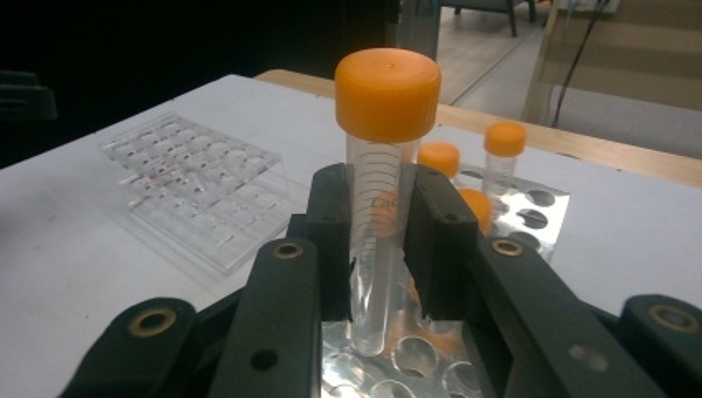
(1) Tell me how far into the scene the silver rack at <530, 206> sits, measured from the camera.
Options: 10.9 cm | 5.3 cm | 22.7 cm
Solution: 22.7 cm
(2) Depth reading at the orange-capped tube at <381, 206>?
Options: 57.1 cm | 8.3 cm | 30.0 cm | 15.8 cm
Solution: 8.3 cm
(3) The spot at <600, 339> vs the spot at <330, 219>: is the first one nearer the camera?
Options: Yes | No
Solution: Yes
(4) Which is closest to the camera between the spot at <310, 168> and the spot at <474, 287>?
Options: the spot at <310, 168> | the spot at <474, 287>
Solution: the spot at <474, 287>
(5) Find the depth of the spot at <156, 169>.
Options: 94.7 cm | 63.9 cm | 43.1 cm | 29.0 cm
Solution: 29.0 cm
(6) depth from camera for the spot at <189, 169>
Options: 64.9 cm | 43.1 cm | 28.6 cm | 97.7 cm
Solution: 28.6 cm
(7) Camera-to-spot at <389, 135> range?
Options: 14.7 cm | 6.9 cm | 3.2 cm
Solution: 6.9 cm
